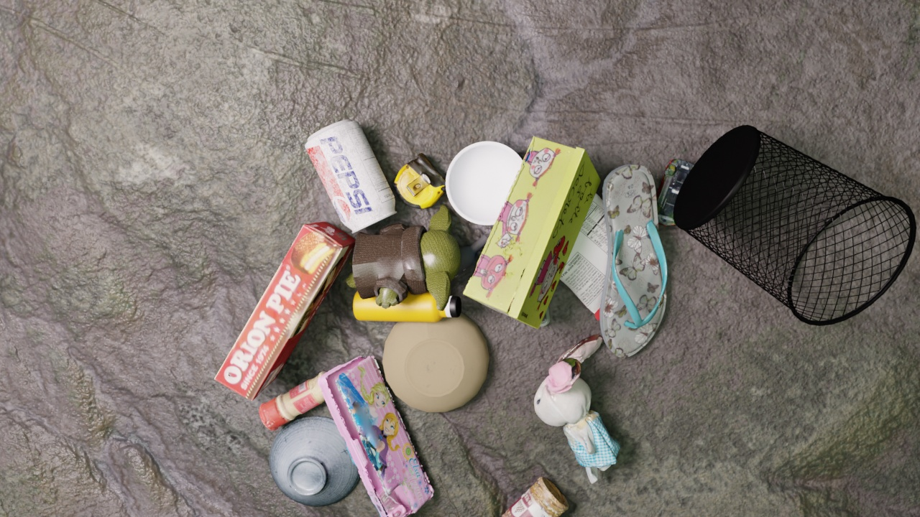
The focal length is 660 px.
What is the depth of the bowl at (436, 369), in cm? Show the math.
Edges: (382, 363), (489, 363)
Physical span ≈ 14.9 cm
Span in pixels = 489 − 382 = 107 px
Distance = focal length × physical span / span in pixels = 660 × 14.9 / 107 = 91.9 cm
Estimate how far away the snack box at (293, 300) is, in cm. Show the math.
Edges: (333, 225), (235, 392)
Physical span ≈ 25.8 cm
Span in pixels = √((333 − 235)² + (392 − 225)²) = 194 px
Distance = focal length × physical span / span in pixels = 660 × 25.8 / 194 = 87.8 cm
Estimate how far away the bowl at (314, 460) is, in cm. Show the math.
Edges: (269, 465), (355, 466)
Physical span ≈ 12.2 cm
Span in pixels = √((355 − 269)² + (466 − 465)²) = 86 px
Distance = focal length × physical span / span in pixels = 660 × 12.2 / 86 = 93.6 cm
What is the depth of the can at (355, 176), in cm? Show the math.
Edges: (327, 125), (375, 223)
Physical span ≈ 14.4 cm
Span in pixels = √((375 − 327)² + (223 − 125)²) = 109 px
Distance = focal length × physical span / span in pixels = 660 × 14.4 / 109 = 87.2 cm
